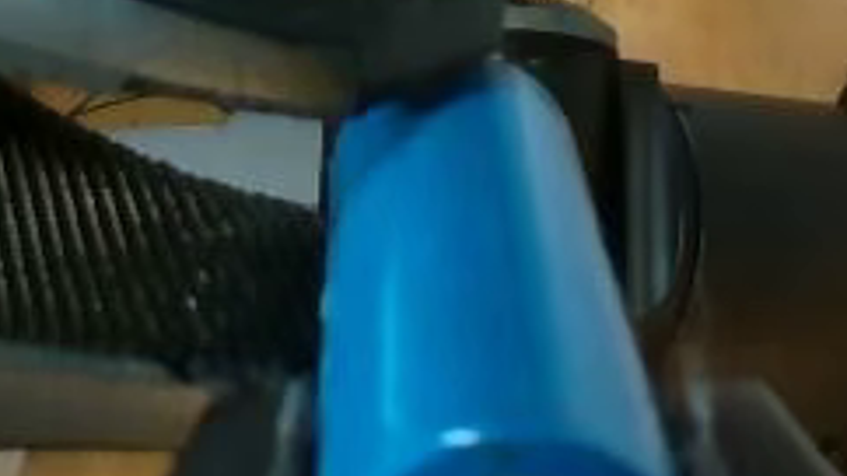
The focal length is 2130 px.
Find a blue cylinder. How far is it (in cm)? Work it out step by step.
Pixel: (488, 449)
Endpoints: (316, 469), (640, 368)
Size in pixels = sqrt((640 - 316)^2 + (469 - 368)^2) = 339 px
Actual size: about 1.5 cm
Distance from the camera = focal length * actual size / size in pixels = 2130 * 1.5 / 339 = 9.4 cm
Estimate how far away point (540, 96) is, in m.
0.149
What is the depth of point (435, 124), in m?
0.136
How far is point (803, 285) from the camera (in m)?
0.506
